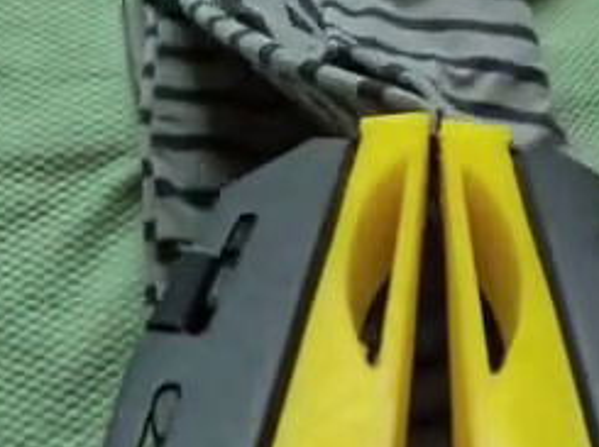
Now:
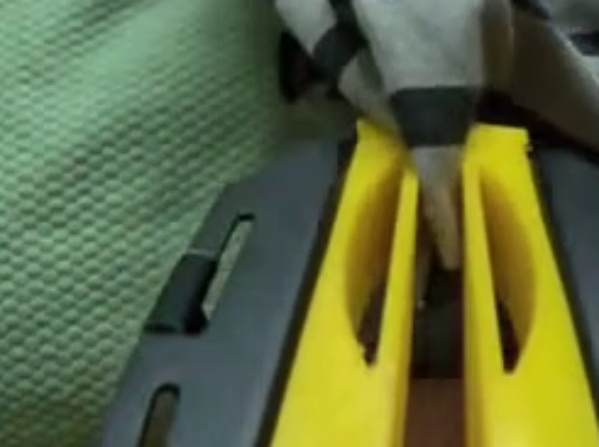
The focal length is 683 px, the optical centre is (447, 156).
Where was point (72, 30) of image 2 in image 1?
[67, 258]
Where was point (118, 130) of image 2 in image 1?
[118, 348]
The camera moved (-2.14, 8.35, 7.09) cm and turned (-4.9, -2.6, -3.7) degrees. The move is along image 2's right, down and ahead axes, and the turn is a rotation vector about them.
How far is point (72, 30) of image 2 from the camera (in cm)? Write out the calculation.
Same point in image 1: (67, 258)
Lens distortion: too large to triangulate
Estimated depth ≈ 33.3 cm
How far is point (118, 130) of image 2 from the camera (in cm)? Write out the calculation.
Same point in image 1: (118, 348)
Lens distortion: too large to triangulate
Estimated depth ≈ 32.2 cm
